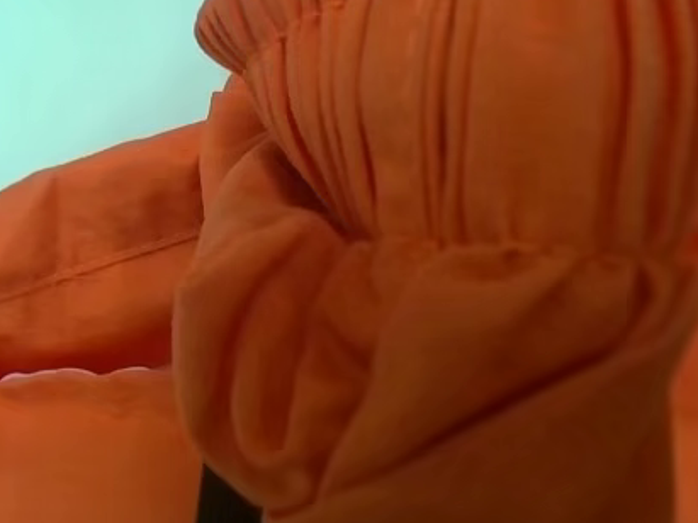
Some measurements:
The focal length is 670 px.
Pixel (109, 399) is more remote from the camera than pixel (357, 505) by 55 mm.
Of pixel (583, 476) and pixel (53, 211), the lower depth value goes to pixel (583, 476).
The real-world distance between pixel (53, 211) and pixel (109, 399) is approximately 38 mm.
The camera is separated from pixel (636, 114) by 71 mm.
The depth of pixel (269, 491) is 73 mm.
